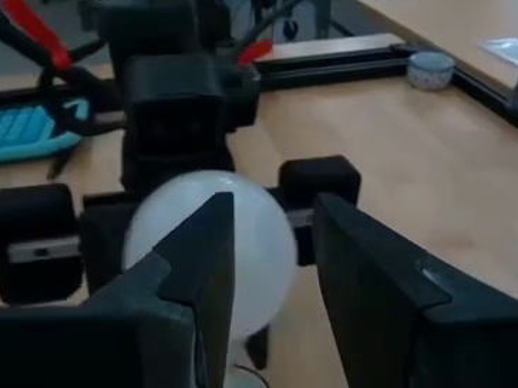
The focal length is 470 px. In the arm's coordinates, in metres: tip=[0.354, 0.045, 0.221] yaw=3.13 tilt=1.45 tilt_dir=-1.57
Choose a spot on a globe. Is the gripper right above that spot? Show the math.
Globe: at (263, 253)
Going straight down, the gripper lands: below the image
Gap right in the image ≈ -0.004 m
Gap up in the image ≈ 0.021 m
Image right, in the arm's axes = (cos(yaw), sin(yaw)) = (cos(3.13), sin(3.13)) = (-1.000, 0.012)
Image up, in the arm's axes = (-sin(yaw), cos(yaw)) = (-0.012, -1.000)
Move = gap right × image right + gap up × image up = -0.004 × (-1.000, 0.012) + 0.021 × (-0.012, -1.000) = (0.004, -0.021) m
New position = tip + move = (0.354, 0.045) + (0.004, -0.021) = (0.358, 0.024) m
Length of the move = √(0.004² + (-0.021)²) = 0.021 m
Lined up (within 0.02 m)? 0.021 ≥ 0.02, so no
